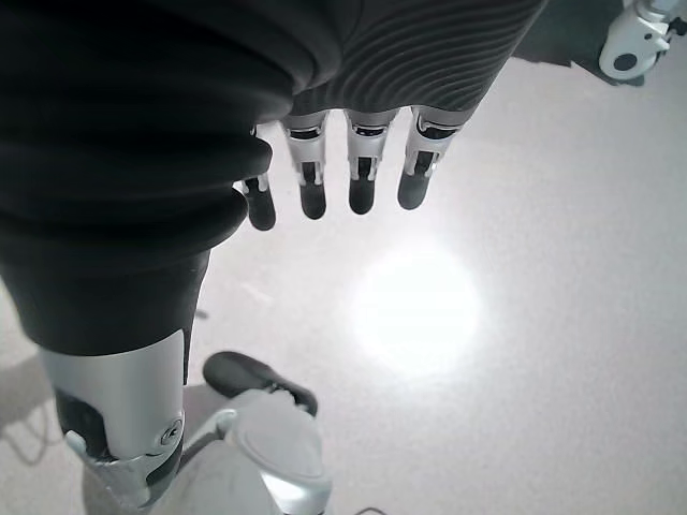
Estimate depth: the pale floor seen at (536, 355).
479 millimetres

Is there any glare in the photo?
Yes, a bright round patch of light reflects off the pale surface.

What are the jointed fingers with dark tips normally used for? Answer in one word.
Grasping

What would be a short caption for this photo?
Robot hand above a pale surface

